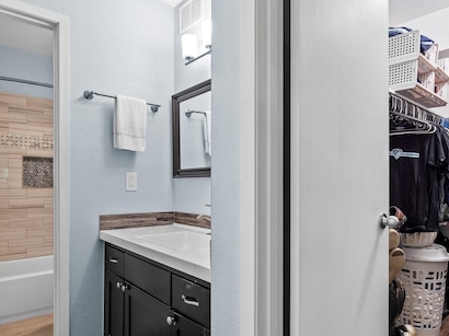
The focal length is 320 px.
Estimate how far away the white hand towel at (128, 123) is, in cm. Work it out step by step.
Edge pixels: (131, 97), (128, 150)
Real span across the view ≈ 36.3 cm
Span in pixels = √((131 − 128)² + (150 − 97)²) = 53 px
Depth = focal length × real span ÷ span in pixels = 320 × 36.3 ÷ 53 = 219.2 cm
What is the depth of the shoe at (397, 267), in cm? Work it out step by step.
Edge pixels: (400, 248), (389, 283)
Real span across the view ≈ 18.2 cm
Span in pixels = √((400 − 389)² + (283 − 248)²) = 37 px
Depth = focal length × real span ÷ span in pixels = 320 × 18.2 ÷ 37 = 157.4 cm
